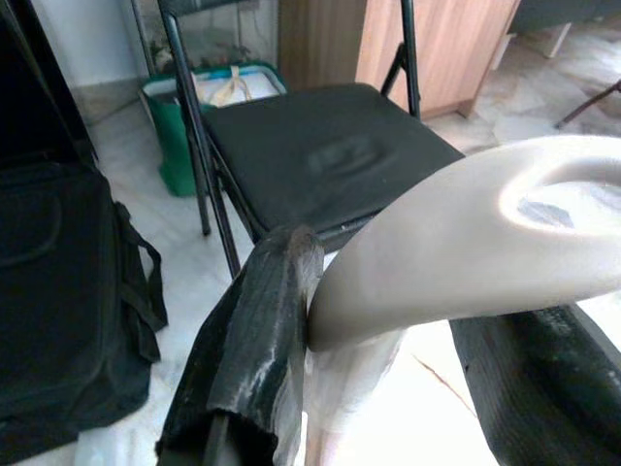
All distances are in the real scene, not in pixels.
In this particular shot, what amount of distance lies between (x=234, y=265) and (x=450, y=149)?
0.428 meters

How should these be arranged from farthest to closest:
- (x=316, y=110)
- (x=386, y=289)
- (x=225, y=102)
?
(x=225, y=102) → (x=316, y=110) → (x=386, y=289)

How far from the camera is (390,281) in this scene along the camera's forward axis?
62mm

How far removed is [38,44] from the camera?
0.824 meters

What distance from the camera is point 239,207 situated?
581mm

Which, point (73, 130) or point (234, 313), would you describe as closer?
point (234, 313)

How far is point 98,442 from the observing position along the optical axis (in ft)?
2.293

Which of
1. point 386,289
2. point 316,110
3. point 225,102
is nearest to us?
point 386,289

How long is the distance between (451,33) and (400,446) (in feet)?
3.580

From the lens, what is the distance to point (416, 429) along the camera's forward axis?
2.476 ft

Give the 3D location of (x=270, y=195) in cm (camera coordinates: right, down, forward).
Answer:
(-6.1, -4.8, 56.9)

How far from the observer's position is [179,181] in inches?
41.54

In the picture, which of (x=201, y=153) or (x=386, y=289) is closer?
(x=386, y=289)

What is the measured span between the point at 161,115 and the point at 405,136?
0.594 metres

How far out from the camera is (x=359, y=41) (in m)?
1.000

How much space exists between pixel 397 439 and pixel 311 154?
1.813ft

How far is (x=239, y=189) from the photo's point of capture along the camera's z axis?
579mm

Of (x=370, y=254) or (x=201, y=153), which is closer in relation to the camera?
(x=370, y=254)

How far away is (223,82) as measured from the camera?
106.6 centimetres

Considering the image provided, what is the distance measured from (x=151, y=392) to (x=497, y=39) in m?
1.392

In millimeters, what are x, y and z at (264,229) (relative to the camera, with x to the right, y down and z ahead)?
(-64, 2, 531)

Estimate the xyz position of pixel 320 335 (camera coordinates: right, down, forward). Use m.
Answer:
(0.002, 0.020, 0.074)

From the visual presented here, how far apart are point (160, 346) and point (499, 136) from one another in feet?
4.230
